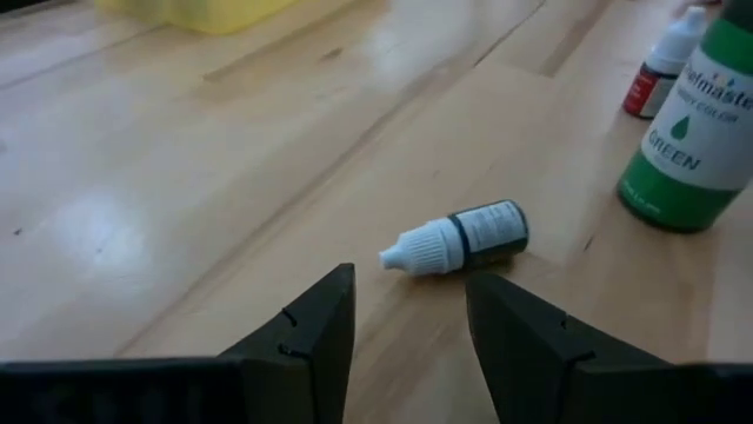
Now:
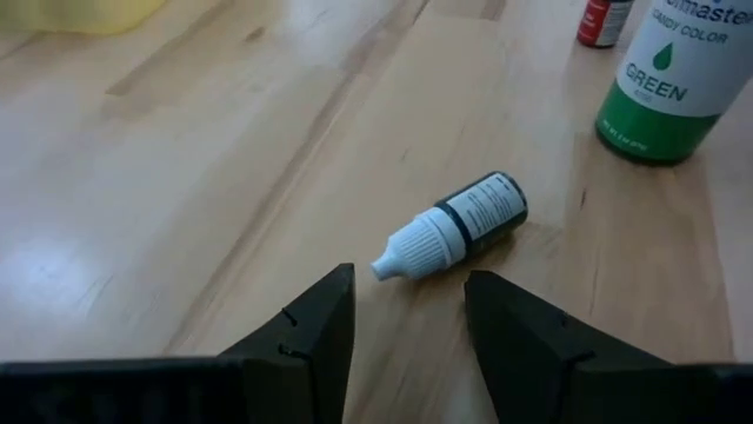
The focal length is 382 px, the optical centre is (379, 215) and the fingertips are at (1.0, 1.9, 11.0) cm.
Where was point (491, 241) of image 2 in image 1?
[490, 259]
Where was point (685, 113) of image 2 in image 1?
[696, 183]
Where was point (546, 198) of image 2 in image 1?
[552, 237]
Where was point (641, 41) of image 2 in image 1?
[665, 112]
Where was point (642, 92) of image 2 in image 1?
[660, 158]
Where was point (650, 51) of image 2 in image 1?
[669, 121]
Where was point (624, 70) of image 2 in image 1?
[648, 136]
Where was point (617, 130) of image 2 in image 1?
[634, 190]
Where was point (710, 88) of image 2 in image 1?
[722, 164]
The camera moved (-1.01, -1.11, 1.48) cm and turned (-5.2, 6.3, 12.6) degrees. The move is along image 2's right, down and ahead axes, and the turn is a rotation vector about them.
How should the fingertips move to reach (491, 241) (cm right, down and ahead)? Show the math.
Same point in image 1: (490, 259)
Lens distortion: small
Corrected for the turn = (490, 259) rotated by (5.2, -6.3, -12.6) degrees = (449, 204)
Disparity in x = 449 - 491 = -42 px
Pixels from centre = 449 - 379 = 70 px
Depth = (focal length * move right - pixels from centre * move ahead) / disparity = (382 * (-1.01) - 70 * 1.48) / (-42) = (-385.82 - 103.6) / (-42) = -489.42 / (-42) = 11.7 cm
Right of the camera = (x - centre x) * depth / focal length = (491 - 379) * 11.7 / 382 = 3.4 cm
Down from the camera = (y - centre y) * depth / focal length = (241 - 215) * 11.7 / 382 = 0.8 cm
Offset = (right, down, depth) - fingertips = (3.4, 0.8, 11.7) - (1.0, 1.9, 11.0) = (2.4, -1.1, 0.7) cm
Between the fingers? maybe
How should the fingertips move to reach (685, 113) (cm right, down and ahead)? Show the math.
Same point in image 1: (696, 183)
Lens distortion: small
Corrected for the turn = (696, 183) rotated by (5.2, -6.3, -12.6) degrees = (619, 92)
Disparity in x = 619 - 685 = -66 px
Pixels from centre = 619 - 379 = 240 px
Depth = (focal length * move right - pixels from centre * move ahead) / disparity = (382 * (-1.01) - 240 * 1.48) / (-66) = (-385.82 - 355.2) / (-66) = -741.02 / (-66) = 11.2 cm
Right of the camera = (x - centre x) * depth / focal length = (685 - 379) * 11.2 / 382 = 9.0 cm
Down from the camera = (y - centre y) * depth / focal length = (113 - 215) * 11.2 / 382 = -3.0 cm
Offset = (right, down, depth) - fingertips = (9.0, -3.0, 11.2) - (1.0, 1.9, 11.0) = (8.0, -4.9, 0.2) cm
Between the fingers? no
